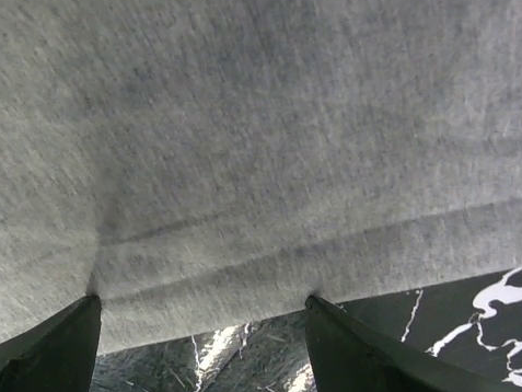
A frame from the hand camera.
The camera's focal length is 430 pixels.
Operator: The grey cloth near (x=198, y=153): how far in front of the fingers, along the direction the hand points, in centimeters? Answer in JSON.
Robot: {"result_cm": 1.2}
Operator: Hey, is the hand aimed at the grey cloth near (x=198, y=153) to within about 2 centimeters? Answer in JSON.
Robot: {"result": false}
